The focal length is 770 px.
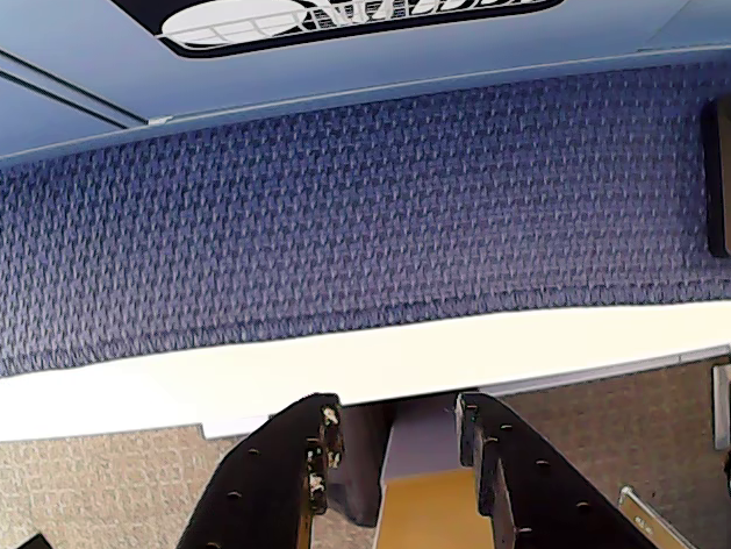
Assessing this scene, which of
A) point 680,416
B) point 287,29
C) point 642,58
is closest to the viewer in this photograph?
point 287,29

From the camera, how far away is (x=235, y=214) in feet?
1.141

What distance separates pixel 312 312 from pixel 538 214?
0.369 feet

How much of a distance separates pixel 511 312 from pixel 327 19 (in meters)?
0.169

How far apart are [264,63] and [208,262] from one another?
0.360 ft

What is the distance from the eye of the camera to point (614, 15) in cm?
26.3

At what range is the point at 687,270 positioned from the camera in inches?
13.56

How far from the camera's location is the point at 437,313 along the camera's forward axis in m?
0.351

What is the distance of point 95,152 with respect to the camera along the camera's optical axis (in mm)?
348

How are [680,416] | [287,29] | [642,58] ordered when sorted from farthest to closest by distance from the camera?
[680,416]
[642,58]
[287,29]

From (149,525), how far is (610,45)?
3.373ft

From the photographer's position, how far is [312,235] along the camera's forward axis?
1.139 ft

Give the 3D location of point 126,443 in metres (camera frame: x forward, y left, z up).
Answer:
(1.093, 0.348, -0.245)

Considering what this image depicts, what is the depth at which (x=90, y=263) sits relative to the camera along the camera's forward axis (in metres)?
0.355

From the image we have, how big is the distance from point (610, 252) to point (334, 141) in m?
0.136

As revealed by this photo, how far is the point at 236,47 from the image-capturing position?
25.5 centimetres

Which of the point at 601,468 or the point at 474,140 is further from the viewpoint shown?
the point at 601,468

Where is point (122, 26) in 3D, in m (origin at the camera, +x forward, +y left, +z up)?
(0.223, 0.073, 0.074)

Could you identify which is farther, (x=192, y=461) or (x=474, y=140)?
(x=192, y=461)

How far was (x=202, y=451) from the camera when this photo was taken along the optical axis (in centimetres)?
108.5

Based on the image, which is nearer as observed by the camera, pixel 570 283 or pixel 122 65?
pixel 122 65

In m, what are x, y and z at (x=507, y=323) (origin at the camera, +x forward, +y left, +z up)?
(0.365, -0.068, -0.024)

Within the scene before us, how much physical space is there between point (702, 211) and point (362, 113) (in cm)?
16.3
